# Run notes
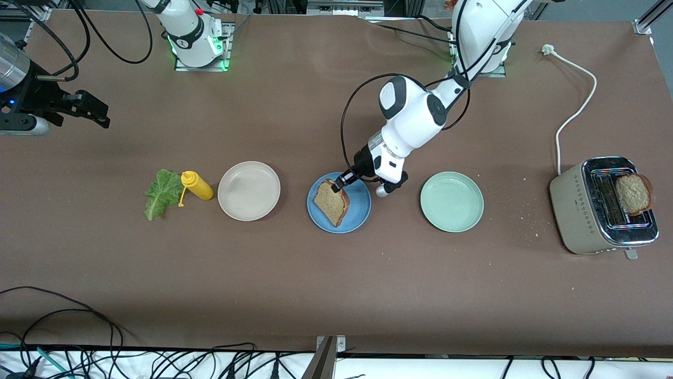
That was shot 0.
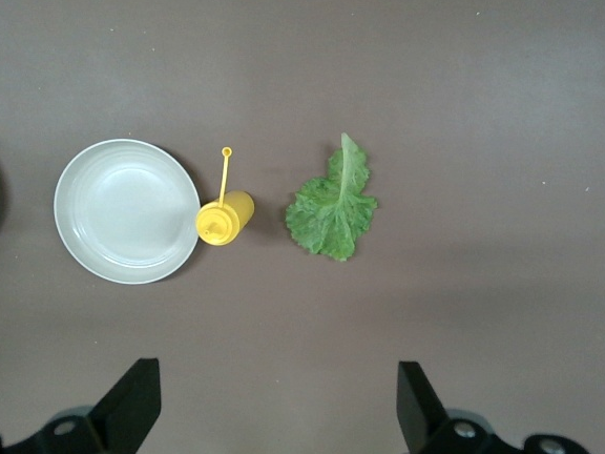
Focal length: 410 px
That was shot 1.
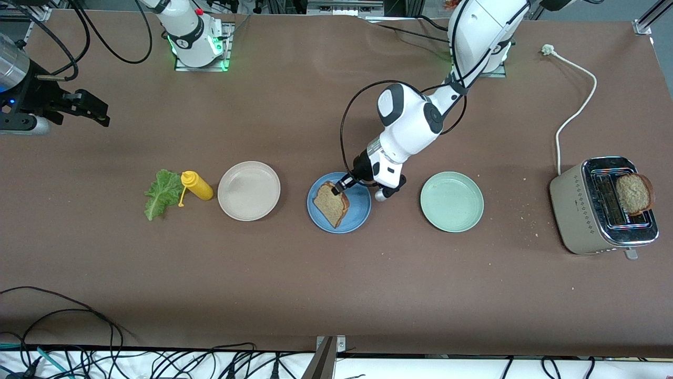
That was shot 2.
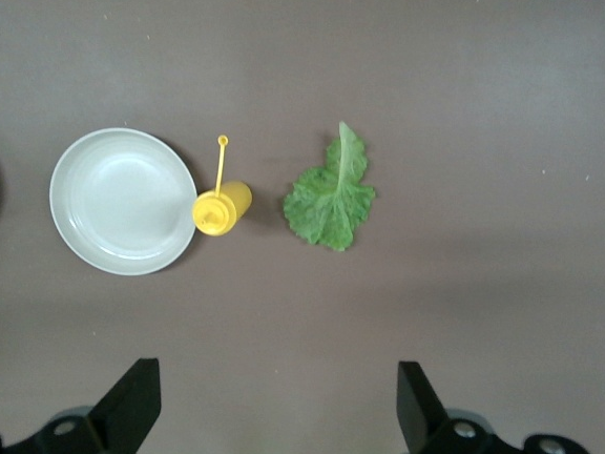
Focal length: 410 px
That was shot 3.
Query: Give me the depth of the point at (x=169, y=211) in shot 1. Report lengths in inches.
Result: Approx. 22.4 inches.
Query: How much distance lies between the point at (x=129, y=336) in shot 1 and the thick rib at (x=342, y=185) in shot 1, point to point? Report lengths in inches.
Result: Approx. 15.2 inches.
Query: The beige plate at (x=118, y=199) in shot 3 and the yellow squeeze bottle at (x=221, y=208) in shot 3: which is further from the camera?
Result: The beige plate.
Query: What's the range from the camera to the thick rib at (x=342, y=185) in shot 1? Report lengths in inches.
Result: Approx. 21.2 inches.
